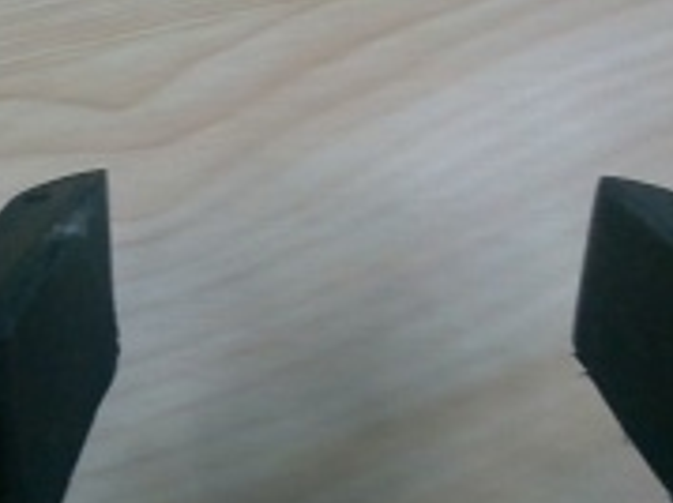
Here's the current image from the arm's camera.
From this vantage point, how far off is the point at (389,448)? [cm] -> Roughly 12.9 cm from the viewpoint.
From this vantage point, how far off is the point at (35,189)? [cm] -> Roughly 9.4 cm from the viewpoint.
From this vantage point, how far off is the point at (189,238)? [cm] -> Roughly 14.0 cm from the viewpoint.
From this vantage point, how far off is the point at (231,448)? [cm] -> Roughly 12.5 cm from the viewpoint.
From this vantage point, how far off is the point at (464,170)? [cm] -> Roughly 15.4 cm from the viewpoint.
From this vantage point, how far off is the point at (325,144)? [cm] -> Roughly 15.3 cm from the viewpoint.
